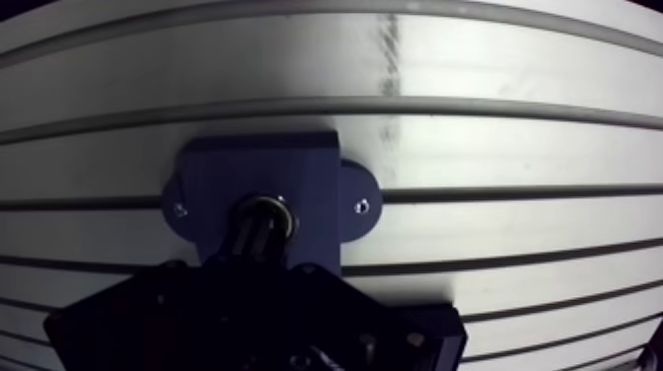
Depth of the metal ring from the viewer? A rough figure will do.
174 mm
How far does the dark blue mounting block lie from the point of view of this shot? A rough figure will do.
177 mm
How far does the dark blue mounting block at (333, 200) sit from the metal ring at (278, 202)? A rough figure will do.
26 mm
